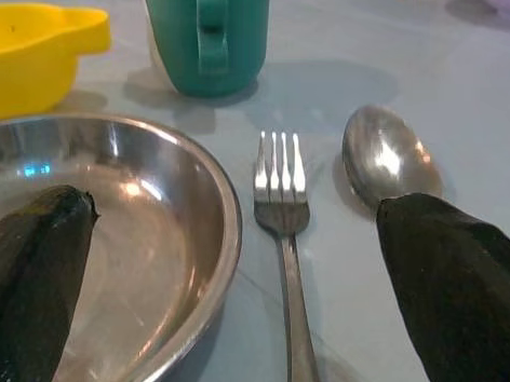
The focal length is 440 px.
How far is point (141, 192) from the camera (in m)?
0.18
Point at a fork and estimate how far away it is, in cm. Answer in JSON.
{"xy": [284, 212], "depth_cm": 18.0}
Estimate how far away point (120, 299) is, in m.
0.15
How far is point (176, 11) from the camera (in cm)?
23.4
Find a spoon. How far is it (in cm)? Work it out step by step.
Location: (379, 159)
Edges: (345, 166), (423, 145)
Size in pixels = sqrt((423 - 345)^2 + (166 - 145)^2) = 81 px
Actual size ≈ 3.4 cm
Depth = focal length * actual size / size in pixels = 440 * 3.4 / 81 = 18.5 cm
